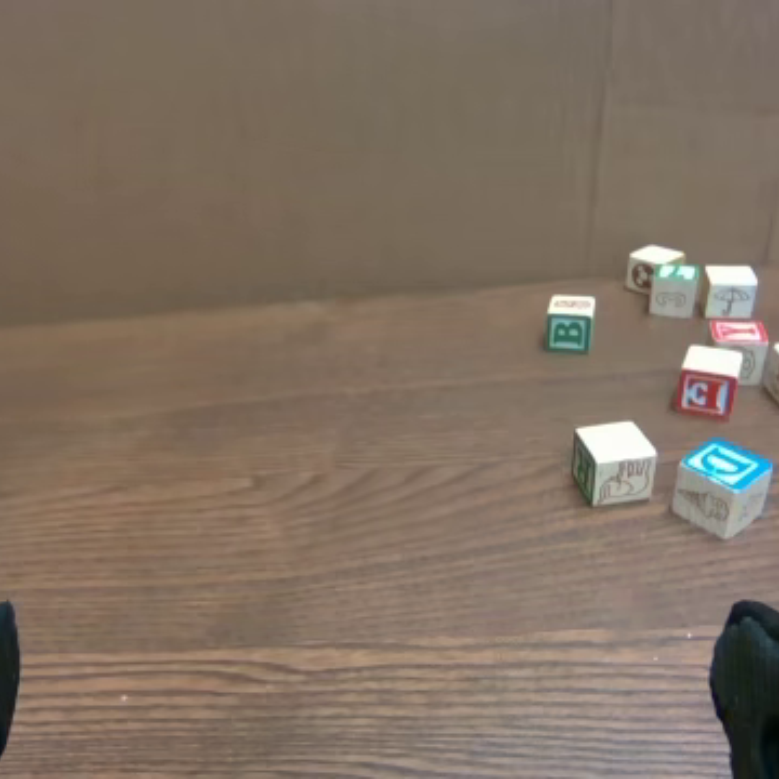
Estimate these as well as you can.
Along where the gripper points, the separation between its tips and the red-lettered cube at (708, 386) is 29.3 centimetres.
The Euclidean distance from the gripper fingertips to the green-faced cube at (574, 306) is 43.7 centimetres.
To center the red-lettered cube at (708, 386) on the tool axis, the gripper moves 21.3 centimetres to the right and 10.2 centimetres down.
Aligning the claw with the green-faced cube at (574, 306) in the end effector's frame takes 16.4 centimetres to the right and 9.0 centimetres down.
